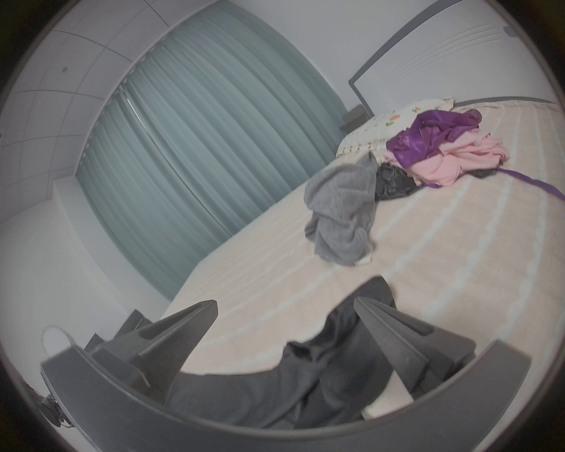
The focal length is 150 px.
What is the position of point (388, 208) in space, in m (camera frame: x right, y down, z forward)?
(0.217, -0.036, 0.272)

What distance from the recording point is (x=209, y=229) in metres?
1.513

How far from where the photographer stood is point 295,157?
4.325 ft

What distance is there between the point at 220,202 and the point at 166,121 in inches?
41.07

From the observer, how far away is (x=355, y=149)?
78.4 centimetres

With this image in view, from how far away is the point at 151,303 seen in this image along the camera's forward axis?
63.72 inches

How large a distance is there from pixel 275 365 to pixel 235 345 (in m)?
0.110

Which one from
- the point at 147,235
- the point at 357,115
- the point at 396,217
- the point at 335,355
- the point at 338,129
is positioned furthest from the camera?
the point at 147,235

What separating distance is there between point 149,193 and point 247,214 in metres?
1.155

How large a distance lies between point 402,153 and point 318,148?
122.3 centimetres

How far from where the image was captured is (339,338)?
13.0 cm

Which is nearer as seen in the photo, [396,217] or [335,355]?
[335,355]

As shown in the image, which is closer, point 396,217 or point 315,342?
point 315,342

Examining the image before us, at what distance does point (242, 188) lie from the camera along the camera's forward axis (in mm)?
1393

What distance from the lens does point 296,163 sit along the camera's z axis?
1338mm

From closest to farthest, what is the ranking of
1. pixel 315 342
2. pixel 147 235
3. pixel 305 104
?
1. pixel 315 342
2. pixel 305 104
3. pixel 147 235

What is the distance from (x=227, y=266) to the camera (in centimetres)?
64.6

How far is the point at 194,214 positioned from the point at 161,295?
1544mm

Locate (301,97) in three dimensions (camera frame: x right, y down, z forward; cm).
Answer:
(18.3, -118.7, 114.6)

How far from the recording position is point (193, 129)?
1.168 metres

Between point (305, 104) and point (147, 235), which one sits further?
point (147, 235)

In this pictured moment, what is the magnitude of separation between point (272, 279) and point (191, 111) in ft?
5.440

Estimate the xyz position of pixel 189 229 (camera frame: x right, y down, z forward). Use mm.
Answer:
(-1002, 29, 1502)
